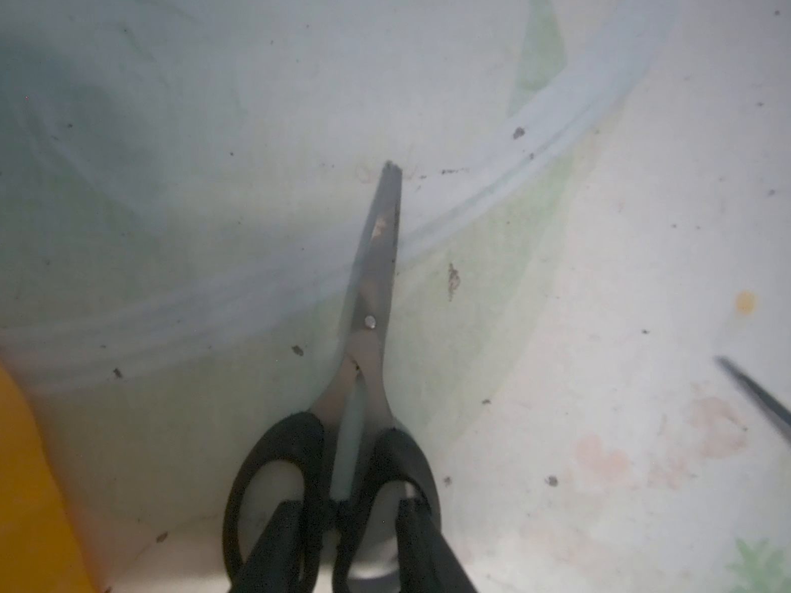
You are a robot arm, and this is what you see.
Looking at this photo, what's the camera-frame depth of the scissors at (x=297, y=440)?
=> Maybe 8.5 cm.
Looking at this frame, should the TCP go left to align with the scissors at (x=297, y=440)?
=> Yes
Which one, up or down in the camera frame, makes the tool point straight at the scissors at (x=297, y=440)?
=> Up, in the camera frame.
